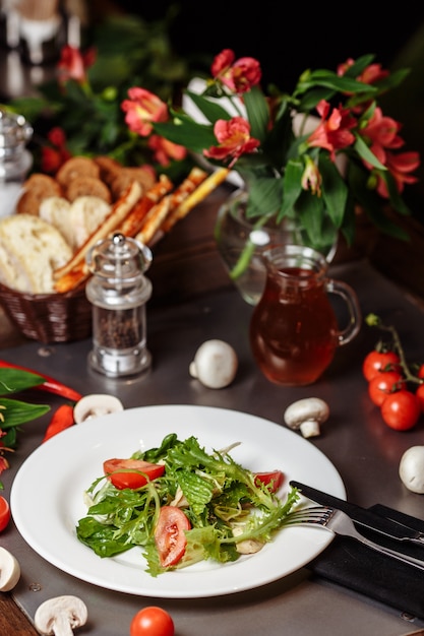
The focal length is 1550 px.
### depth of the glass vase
158 centimetres.

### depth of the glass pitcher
146 centimetres.

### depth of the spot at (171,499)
129 centimetres.

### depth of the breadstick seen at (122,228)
155 centimetres.

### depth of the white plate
140 centimetres.

